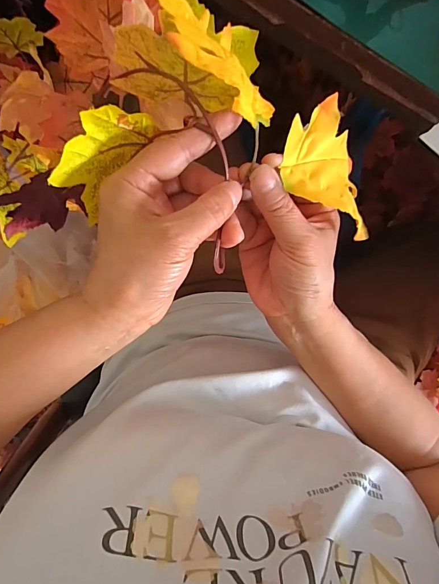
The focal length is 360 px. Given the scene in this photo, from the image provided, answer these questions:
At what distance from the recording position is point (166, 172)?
0.21 m

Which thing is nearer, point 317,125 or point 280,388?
point 317,125

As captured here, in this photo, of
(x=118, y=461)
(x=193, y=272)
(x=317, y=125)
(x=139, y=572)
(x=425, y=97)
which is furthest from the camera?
(x=193, y=272)

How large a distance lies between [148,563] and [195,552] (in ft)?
0.08

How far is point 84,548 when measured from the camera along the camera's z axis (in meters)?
0.17

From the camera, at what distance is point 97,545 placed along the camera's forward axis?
0.17 m

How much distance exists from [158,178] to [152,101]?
0.06m

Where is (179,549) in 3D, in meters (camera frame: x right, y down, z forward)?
(-0.020, 0.131, 0.182)

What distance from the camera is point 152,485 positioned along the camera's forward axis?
0.20 metres

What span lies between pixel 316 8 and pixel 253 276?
0.787 ft

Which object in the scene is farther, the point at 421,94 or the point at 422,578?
the point at 421,94

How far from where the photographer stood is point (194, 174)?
0.768 feet

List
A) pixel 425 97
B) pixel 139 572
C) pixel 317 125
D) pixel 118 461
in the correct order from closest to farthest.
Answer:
pixel 139 572
pixel 118 461
pixel 317 125
pixel 425 97

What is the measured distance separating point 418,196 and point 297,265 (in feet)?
2.25

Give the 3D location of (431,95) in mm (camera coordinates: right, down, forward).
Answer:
(185, -172, 322)

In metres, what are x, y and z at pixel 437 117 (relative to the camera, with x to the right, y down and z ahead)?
(0.195, -0.156, 0.328)

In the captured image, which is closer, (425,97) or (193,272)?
(425,97)

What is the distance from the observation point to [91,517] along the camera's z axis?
0.18m

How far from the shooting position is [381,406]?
298 mm

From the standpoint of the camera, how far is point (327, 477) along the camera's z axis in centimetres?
22.3

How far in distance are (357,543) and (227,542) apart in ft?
0.23

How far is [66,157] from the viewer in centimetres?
20.1
